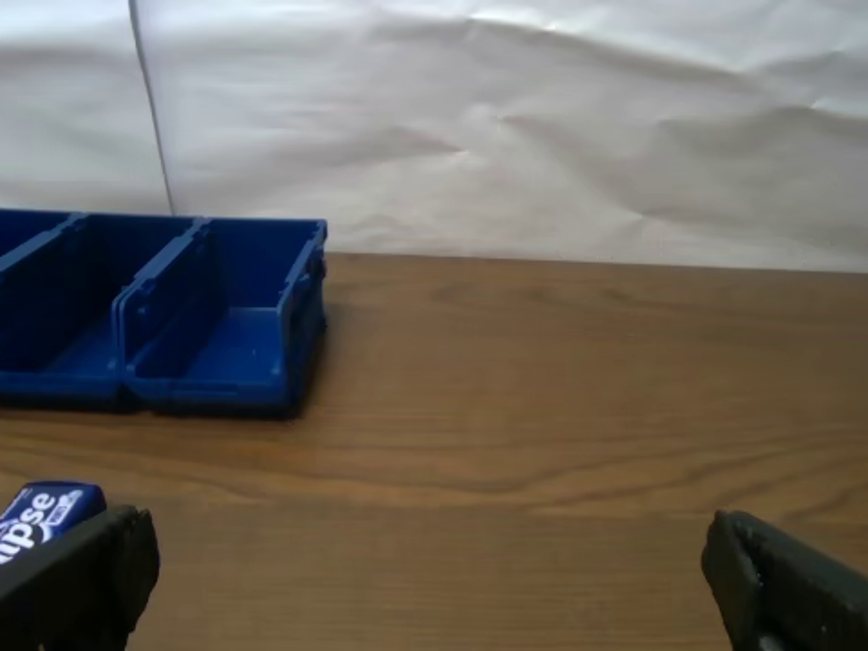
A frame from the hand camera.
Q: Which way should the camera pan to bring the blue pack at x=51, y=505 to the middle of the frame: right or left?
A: Left
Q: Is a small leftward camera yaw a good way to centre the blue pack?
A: Yes
